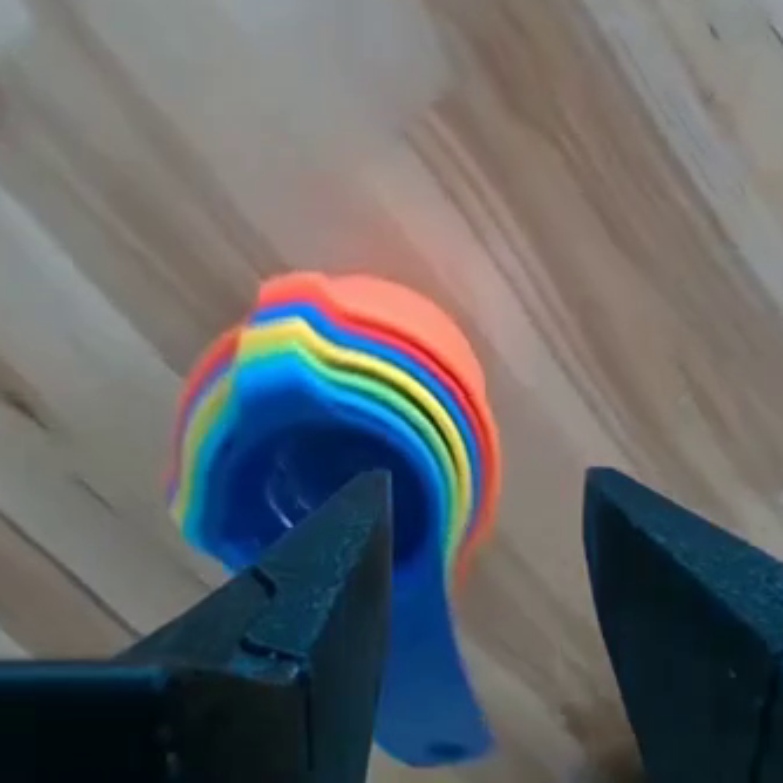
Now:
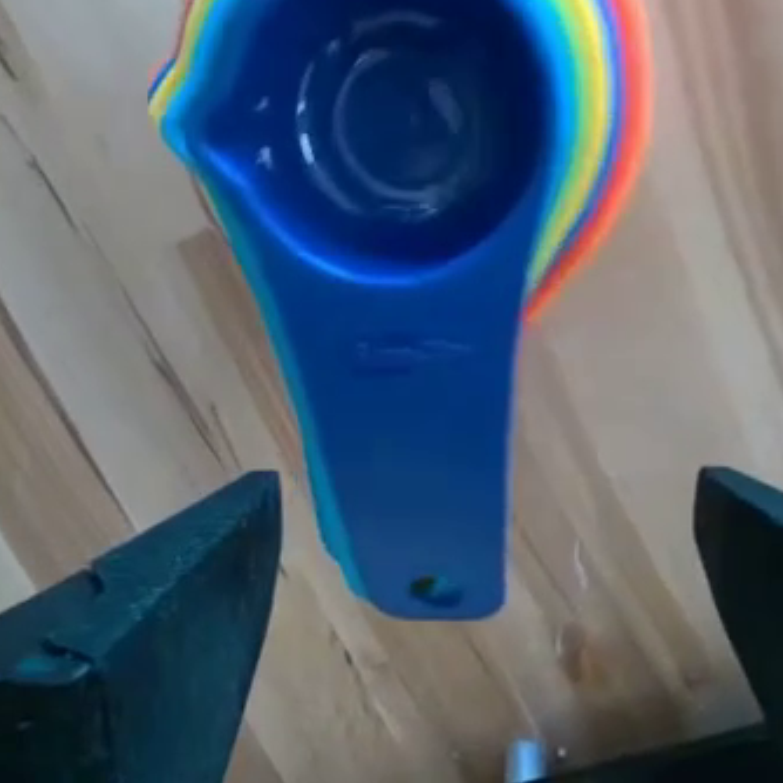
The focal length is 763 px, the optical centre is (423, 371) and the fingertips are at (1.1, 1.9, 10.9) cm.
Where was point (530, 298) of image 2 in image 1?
[453, 568]
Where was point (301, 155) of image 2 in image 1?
[279, 528]
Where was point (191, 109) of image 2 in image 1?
[201, 525]
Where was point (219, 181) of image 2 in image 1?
[231, 562]
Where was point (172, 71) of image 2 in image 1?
[179, 492]
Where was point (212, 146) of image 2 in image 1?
[222, 542]
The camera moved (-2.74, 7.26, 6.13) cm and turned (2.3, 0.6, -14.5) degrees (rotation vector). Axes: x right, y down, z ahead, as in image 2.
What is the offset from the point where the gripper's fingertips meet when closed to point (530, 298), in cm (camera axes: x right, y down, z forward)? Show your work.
Match in image 1: (453, 568)
Lens distortion: small
With the camera's turn undone = (453, 568) rotated by (-2.3, -0.6, 14.5) degrees = (391, 601)
Disparity in y = 601 - 298 = 303 px
Pixels from centre = 601 - 371 = 230 px
Depth = (focal length * move down - pixels from centre * move ahead) / disparity = (763 * 7.26 - 230 * 6.13) / 303 = (5539.38 - 1409.9) / 303 = 4129.48 / 303 = 13.6 cm
Right of the camera = (x - centre x) * depth / focal length = (530 - 423) * 13.6 / 763 = 1.9 cm
Down from the camera = (y - centre y) * depth / focal length = (298 - 371) * 13.6 / 763 = -1.3 cm
From the fingertips = (right, down, depth) - fingertips = (1.9, -1.3, 13.6) - (1.1, 1.9, 10.9) = (0.8, -3.2, 2.7) cm
Between the fingers? no
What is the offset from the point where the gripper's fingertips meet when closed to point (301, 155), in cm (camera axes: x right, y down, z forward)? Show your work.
Match in image 1: (279, 528)
Lens distortion: small
With the camera's turn undone = (279, 528) rotated by (-2.3, -0.6, 14.5) degrees = (231, 518)
Disparity in y = 518 - 155 = 363 px
Pixels from centre = 518 - 371 = 147 px
Depth = (focal length * move down - pixels from centre * move ahead) / disparity = (763 * 7.26 - 147 * 6.13) / 363 = (5539.38 - 901.11) / 363 = 4638.27 / 363 = 12.8 cm
Right of the camera = (x - centre x) * depth / focal length = (301 - 423) * 12.8 / 763 = -2.0 cm
Down from the camera = (y - centre y) * depth / focal length = (155 - 371) * 12.8 / 763 = -3.6 cm
From the fingertips = (right, down, depth) - fingertips = (-2.0, -3.6, 12.8) - (1.1, 1.9, 10.9) = (-3.1, -5.5, 1.9) cm
Between the fingers? no
